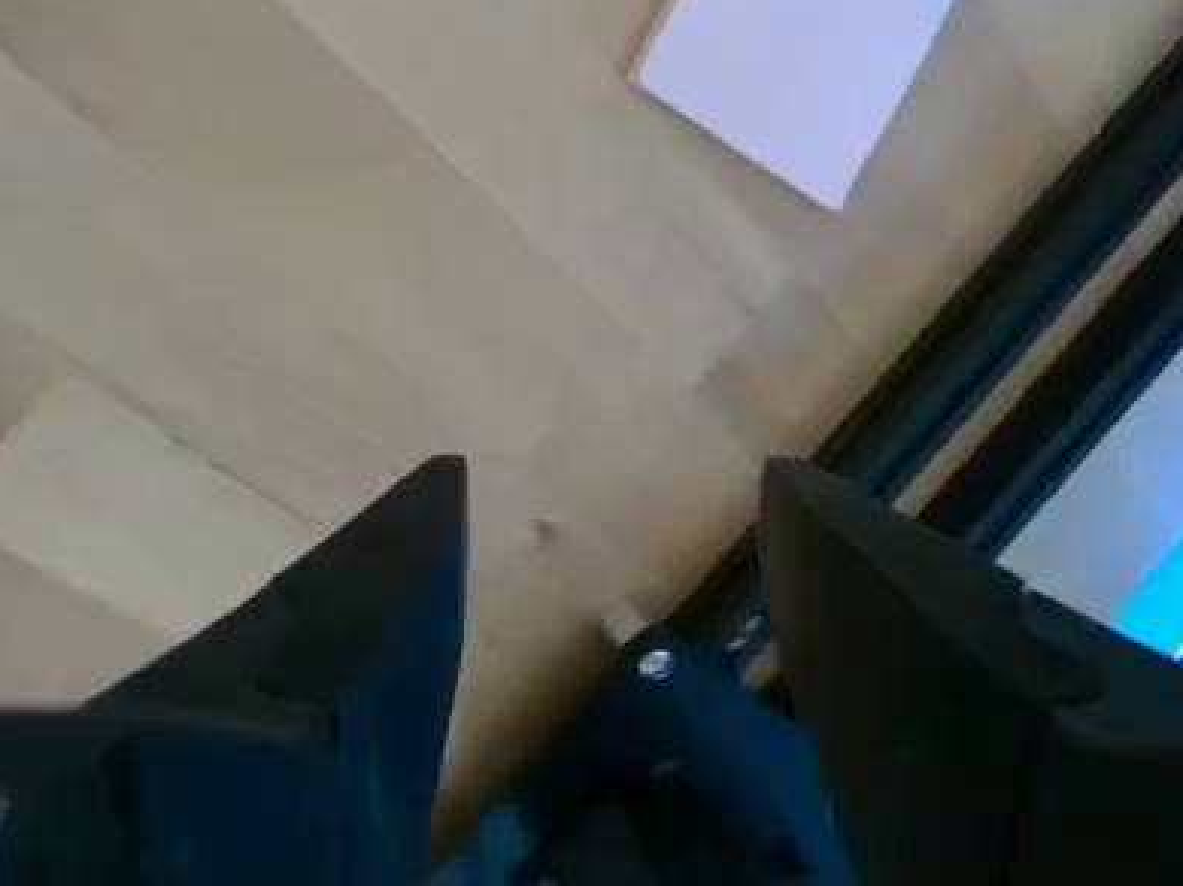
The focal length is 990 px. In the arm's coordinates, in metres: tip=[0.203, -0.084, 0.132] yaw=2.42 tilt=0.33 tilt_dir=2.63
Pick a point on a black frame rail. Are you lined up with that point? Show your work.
Black frame rail: pixel (1135, 156)
Where the gripper would land: (377, 252)
Offset right in the image ≈ 0.232 m
Offset up in the image ≈ 0.019 m
Image right, in the arm's axes = (cos(yaw), sin(yaw)) = (cos(2.42), sin(2.42)) = (-0.751, 0.661)
Image up, in the arm's axes = (-sin(yaw), cos(yaw)) = (-0.661, -0.751)
Move = offset right · image right + offset up · image up = 0.232 · (-0.751, 0.661) + 0.019 · (-0.661, -0.751) = (-0.187, 0.139) m
New position = tip + move = (0.203, -0.084) + (-0.187, 0.139) = (0.016, 0.055) m
Distance to move = √((-0.187)² + 0.139²) = 0.233 m
Lined up (within 0.02 m)? 0.233 ≥ 0.02, so no
